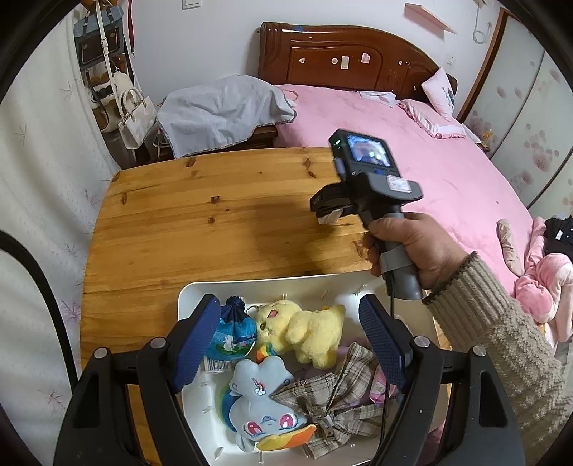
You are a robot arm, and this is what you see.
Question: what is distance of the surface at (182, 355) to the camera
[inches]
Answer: Approx. 2.8 inches.

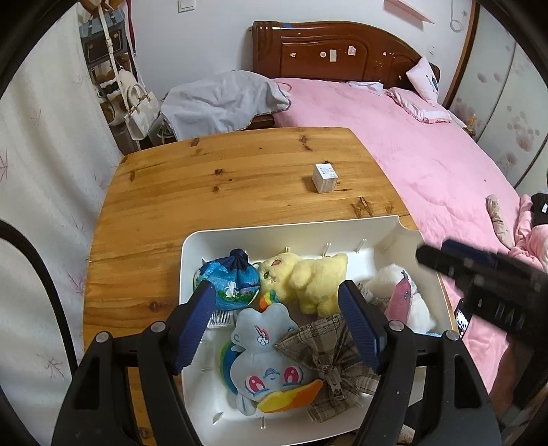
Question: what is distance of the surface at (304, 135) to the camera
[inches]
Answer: Approx. 19.1 inches.

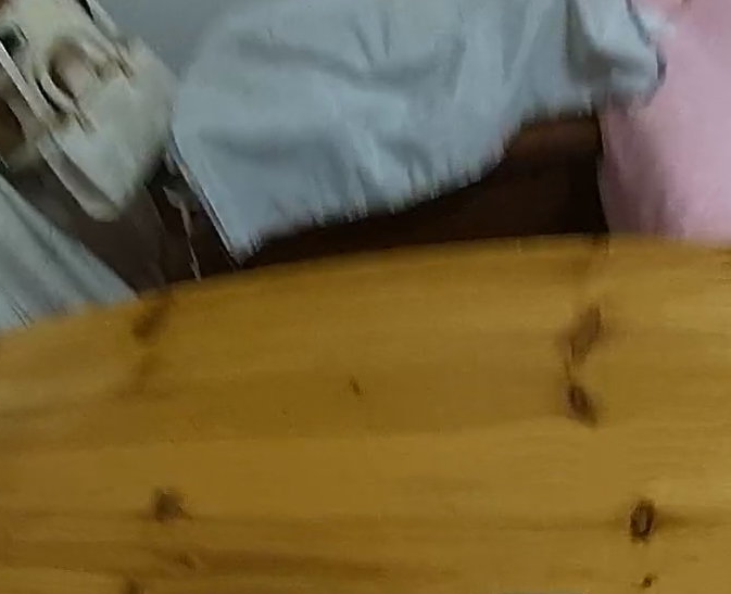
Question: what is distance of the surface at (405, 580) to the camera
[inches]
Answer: Approx. 9.5 inches.

